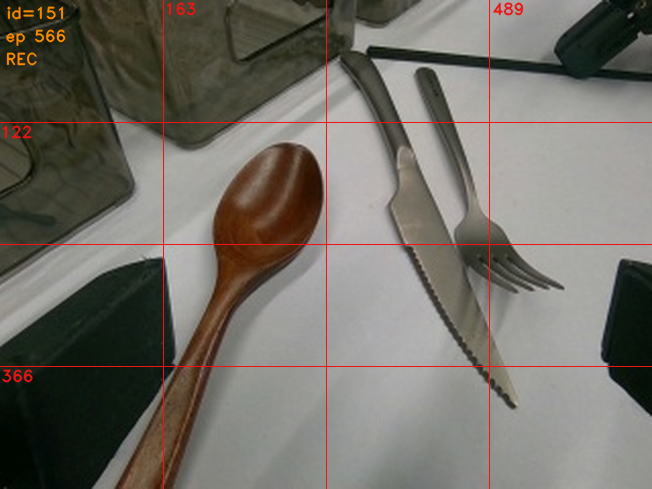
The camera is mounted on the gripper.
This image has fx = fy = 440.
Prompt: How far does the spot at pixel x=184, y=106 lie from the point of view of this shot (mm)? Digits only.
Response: 208

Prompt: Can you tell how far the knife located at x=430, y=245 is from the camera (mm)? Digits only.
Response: 184

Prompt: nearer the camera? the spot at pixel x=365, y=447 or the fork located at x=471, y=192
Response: spot at pixel x=365, y=447

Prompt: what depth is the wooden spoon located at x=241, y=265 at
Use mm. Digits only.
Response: 165

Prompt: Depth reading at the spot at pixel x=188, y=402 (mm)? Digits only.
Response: 137

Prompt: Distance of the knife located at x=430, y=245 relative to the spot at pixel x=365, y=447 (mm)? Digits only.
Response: 85

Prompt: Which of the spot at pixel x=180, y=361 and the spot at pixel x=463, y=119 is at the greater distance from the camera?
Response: spot at pixel x=463, y=119

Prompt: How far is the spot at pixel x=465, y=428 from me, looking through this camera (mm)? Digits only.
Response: 138

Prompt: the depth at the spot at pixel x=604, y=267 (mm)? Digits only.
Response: 182

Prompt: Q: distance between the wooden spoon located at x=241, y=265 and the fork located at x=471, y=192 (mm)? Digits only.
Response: 113

